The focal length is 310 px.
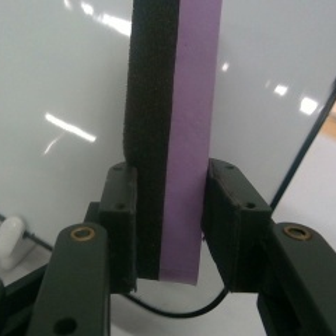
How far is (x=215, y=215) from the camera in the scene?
0.290 ft

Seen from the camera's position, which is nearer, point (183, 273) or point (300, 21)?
point (183, 273)

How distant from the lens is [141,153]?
3.74 inches

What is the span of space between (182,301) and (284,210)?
0.15 metres

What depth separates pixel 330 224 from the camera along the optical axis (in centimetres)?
27.7

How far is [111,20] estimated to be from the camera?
148 millimetres

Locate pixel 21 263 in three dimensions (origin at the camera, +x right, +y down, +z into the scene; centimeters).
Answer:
(-8.7, 5.7, 17.4)

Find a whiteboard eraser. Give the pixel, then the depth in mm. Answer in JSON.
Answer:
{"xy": [173, 132], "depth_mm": 94}

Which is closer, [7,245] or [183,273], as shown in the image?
[183,273]

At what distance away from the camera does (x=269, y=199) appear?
14.8 centimetres

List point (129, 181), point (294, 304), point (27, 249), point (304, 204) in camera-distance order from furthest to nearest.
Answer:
point (304, 204) > point (27, 249) > point (129, 181) > point (294, 304)

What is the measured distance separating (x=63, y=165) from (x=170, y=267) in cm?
8.4

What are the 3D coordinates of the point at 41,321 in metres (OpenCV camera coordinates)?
(-0.020, 0.024, 0.046)

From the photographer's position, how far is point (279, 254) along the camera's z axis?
68 millimetres

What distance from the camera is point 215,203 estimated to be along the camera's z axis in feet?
0.29

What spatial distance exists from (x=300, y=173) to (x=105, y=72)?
0.783ft

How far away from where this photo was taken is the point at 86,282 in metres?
0.05

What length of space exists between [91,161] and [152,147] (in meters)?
0.07
